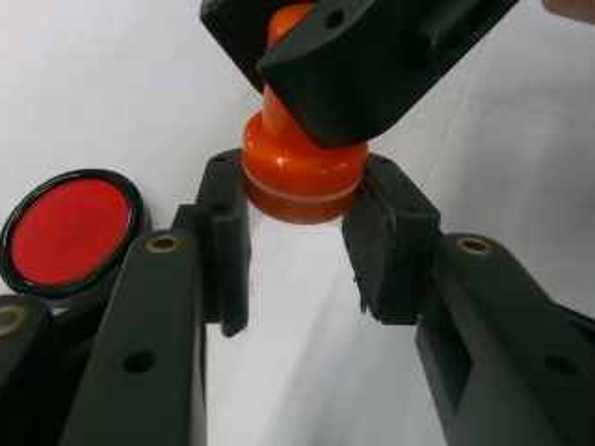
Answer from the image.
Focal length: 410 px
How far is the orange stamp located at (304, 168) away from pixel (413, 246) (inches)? Approx. 1.1 in.
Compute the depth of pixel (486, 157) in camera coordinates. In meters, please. Approx. 0.199 m.
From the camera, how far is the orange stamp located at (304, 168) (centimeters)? Approx. 8.1 cm.
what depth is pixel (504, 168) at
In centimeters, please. Approx. 19.5 cm.
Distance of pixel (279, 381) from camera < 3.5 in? No.
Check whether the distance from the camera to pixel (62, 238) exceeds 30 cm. No.
